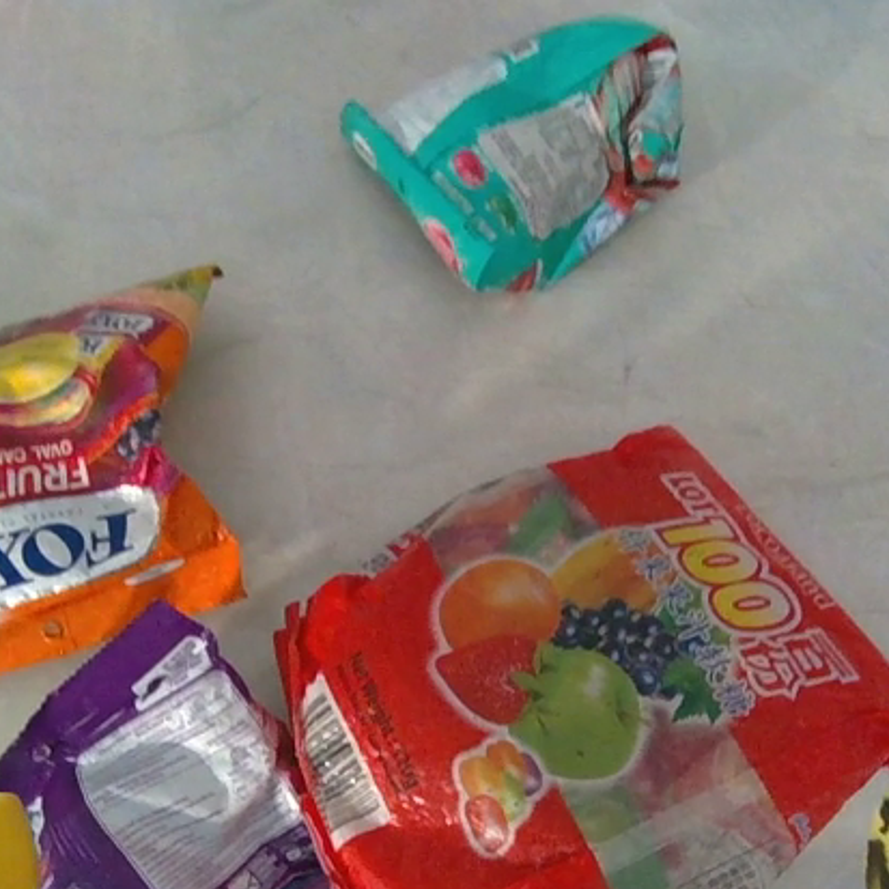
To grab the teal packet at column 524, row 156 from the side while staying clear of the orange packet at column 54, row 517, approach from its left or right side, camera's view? right
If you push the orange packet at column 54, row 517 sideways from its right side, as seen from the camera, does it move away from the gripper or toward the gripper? away from the gripper
